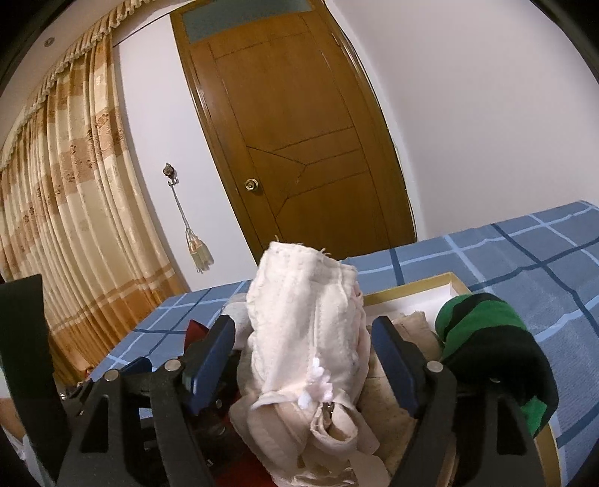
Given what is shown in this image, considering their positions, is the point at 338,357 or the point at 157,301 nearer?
the point at 338,357

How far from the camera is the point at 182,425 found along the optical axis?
0.043m

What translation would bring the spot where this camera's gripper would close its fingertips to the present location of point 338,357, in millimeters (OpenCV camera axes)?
(15, 8, -33)

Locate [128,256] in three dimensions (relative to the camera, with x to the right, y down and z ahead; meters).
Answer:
(-0.911, -0.012, 0.955)

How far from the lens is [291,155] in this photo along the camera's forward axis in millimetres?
1050

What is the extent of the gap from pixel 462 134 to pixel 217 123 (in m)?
1.096

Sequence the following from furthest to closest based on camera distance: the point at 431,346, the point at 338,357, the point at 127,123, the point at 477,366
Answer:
the point at 127,123, the point at 431,346, the point at 338,357, the point at 477,366

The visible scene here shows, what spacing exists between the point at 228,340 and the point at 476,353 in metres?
0.108

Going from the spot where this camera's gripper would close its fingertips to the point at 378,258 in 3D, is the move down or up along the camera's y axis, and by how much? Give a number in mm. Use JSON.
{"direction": "up", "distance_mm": 37}

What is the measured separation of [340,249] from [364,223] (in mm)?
188

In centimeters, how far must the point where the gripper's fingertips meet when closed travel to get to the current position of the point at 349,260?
30.3

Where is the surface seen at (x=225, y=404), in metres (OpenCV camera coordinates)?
(-0.039, 0.075, 0.096)

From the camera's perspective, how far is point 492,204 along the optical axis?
60.0 cm

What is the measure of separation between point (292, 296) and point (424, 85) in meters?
1.048

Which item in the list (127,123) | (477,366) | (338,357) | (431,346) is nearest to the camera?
(477,366)

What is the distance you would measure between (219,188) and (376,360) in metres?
1.123

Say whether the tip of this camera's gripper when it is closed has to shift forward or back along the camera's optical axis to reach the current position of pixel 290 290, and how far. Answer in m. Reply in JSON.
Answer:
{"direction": "back", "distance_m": 0.030}

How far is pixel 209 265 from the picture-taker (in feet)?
3.897

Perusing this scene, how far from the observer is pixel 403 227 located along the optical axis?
1222 millimetres

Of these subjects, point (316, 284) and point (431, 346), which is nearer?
point (316, 284)

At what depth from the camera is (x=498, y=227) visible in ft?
0.989

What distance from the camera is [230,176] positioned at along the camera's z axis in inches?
41.39

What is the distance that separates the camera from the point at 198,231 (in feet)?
3.685

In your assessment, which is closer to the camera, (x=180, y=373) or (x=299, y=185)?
(x=180, y=373)

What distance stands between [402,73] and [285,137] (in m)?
0.669

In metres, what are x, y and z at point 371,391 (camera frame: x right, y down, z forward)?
(0.041, 0.078, 0.114)

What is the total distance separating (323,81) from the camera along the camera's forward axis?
0.927 metres
